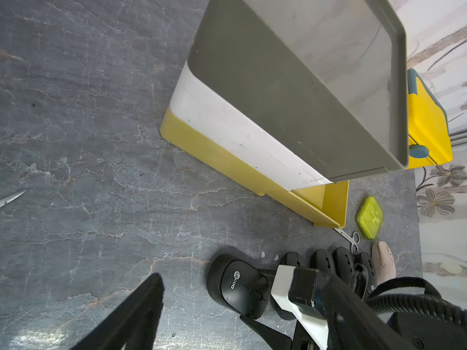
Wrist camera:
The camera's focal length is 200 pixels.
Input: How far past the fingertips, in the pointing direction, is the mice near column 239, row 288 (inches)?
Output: Approx. 4.2 in
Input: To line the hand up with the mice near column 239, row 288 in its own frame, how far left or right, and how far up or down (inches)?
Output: Left 0.1 in, down 6.3 in
